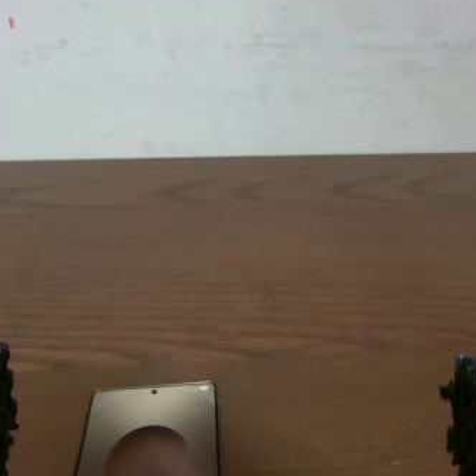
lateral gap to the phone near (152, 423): 5 cm to the left
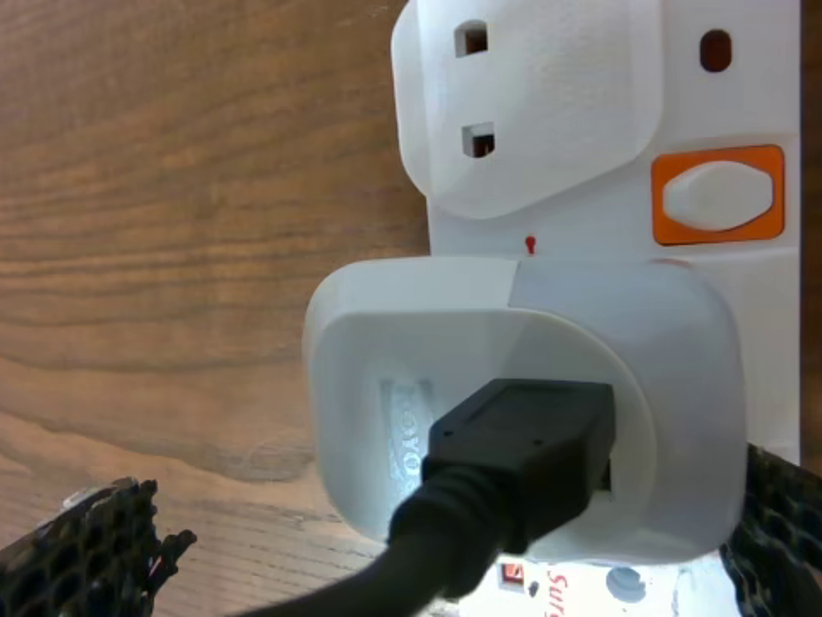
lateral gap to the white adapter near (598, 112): 3 cm to the right
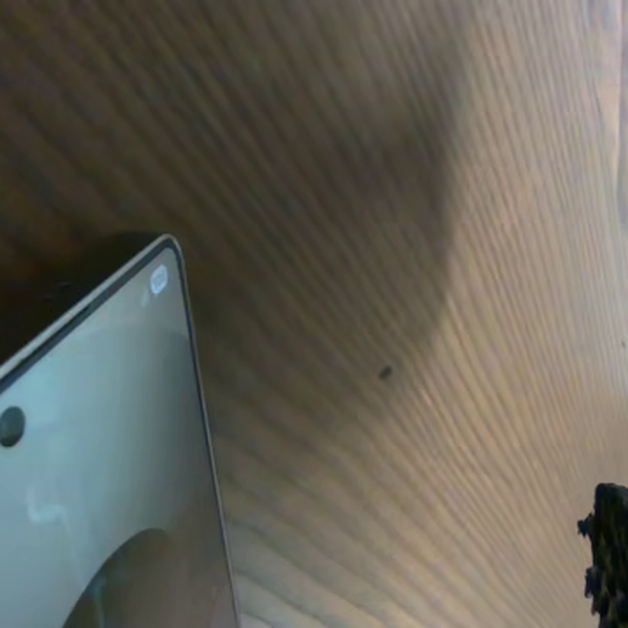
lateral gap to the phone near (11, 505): 4 cm to the left
